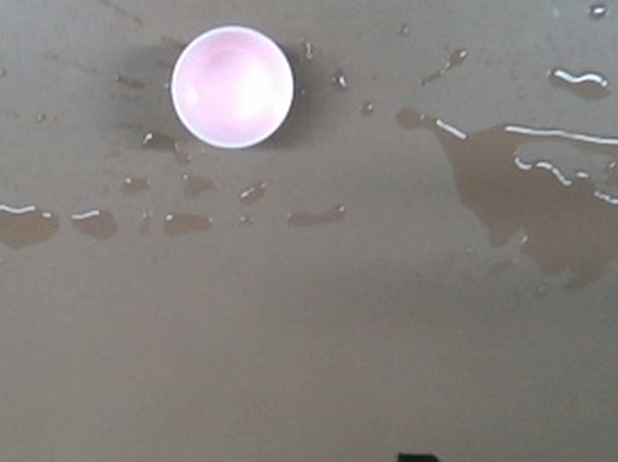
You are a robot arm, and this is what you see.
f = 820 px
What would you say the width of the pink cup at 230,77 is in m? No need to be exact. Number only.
0.08
